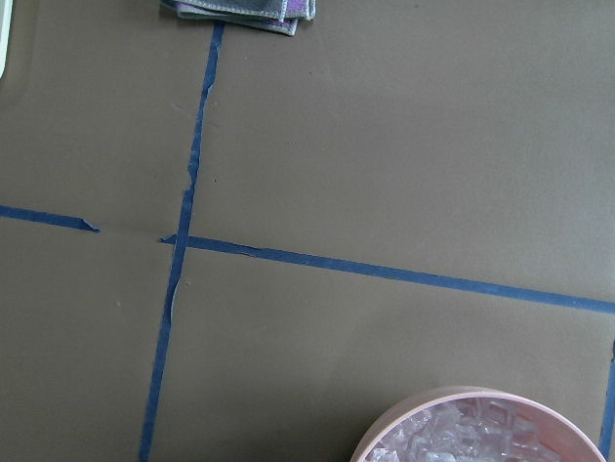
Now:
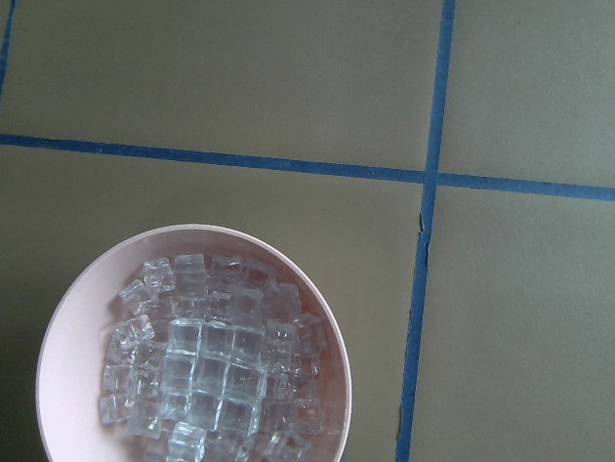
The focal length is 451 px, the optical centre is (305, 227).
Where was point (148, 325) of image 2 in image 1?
[397, 458]
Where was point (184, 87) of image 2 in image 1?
[393, 205]
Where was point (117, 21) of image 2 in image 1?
[323, 129]
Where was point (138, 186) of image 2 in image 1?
[346, 301]
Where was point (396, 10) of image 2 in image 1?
[600, 149]
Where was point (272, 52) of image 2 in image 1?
[483, 178]
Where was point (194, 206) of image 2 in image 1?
[403, 324]
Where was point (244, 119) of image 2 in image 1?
[454, 242]
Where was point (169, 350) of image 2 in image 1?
out of view
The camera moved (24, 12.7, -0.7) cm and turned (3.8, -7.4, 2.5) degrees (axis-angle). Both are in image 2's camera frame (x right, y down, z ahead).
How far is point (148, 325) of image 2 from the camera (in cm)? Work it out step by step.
In image 1: (397, 458)
Lens distortion: small
Without the rotation = (397, 458) rotated by (-3.8, 7.4, -2.5) degrees = (476, 501)
Shift in x = 476 − 148 = 328 px
Pixels from centre = 476 − 305 = 171 px
Depth = (focal length × move right − pixels from centre × move ahead) ÷ shift = (451 × 24 − 171 × (-0.7)) ÷ 328 = (10824 − (-119.7)) ÷ 328 = 10943.7 ÷ 328 = 33.4 cm
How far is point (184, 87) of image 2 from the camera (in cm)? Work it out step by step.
In image 1: (393, 205)
Lens distortion: small
Without the rotation = (393, 205) rotated by (-3.8, 7.4, -2.5) degrees = (455, 229)
Shift in x = 455 − 184 = 271 px
Pixels from centre = 455 − 305 = 150 px
Depth = (focal length × move right − pixels from centre × move ahead) ÷ shift = (451 × 24 − 150 × (-0.7)) ÷ 271 = (10824 − (-105)) ÷ 271 = 10929 ÷ 271 = 40.3 cm
